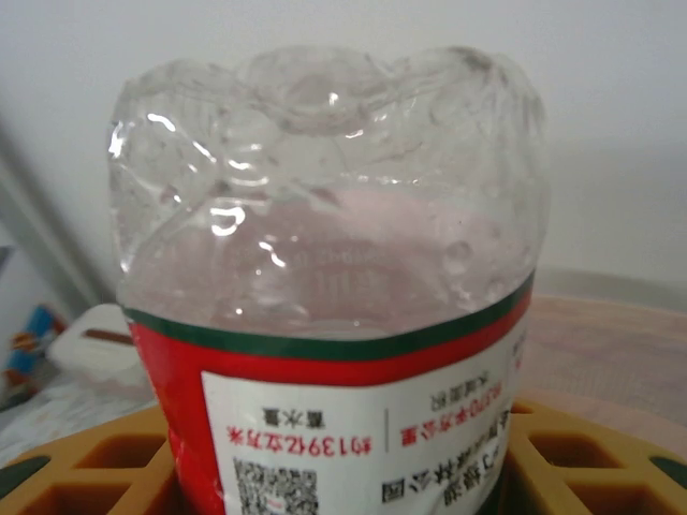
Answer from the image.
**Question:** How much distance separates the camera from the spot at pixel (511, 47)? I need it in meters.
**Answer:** The spot at pixel (511, 47) sits about 0.344 meters away.

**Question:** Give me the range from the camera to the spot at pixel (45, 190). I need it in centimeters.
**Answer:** Roughly 76.8 centimeters.

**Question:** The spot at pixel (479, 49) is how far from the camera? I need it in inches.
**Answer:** I'd say 13.9 inches.

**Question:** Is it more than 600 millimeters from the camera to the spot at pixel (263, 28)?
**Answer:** No

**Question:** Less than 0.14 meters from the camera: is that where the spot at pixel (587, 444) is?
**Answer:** Yes

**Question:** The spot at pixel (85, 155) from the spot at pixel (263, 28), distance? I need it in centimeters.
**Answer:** Estimated: 40.7 centimeters.

